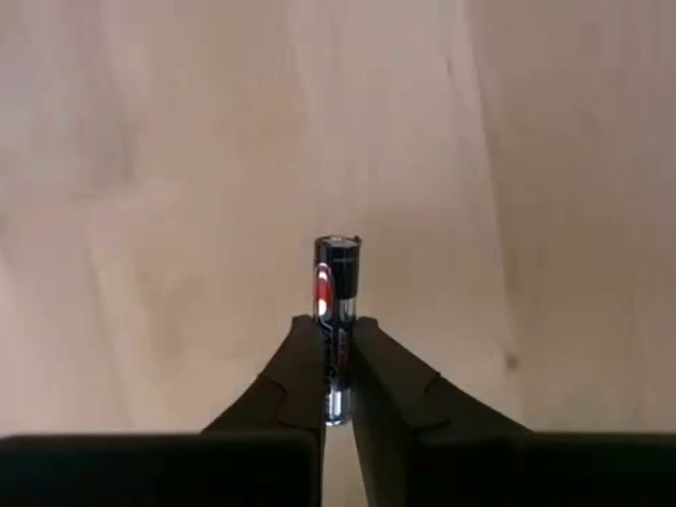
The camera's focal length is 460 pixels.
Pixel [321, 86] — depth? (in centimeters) The depth is 12.1cm.
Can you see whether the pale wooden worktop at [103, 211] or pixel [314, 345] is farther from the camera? The pale wooden worktop at [103, 211].
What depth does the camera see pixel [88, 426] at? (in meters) 0.167m, roughly.
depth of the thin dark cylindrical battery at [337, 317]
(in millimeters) Close to 98mm.
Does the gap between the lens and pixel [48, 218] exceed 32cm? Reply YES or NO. NO
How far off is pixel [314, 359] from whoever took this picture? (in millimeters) I'd estimate 79mm.
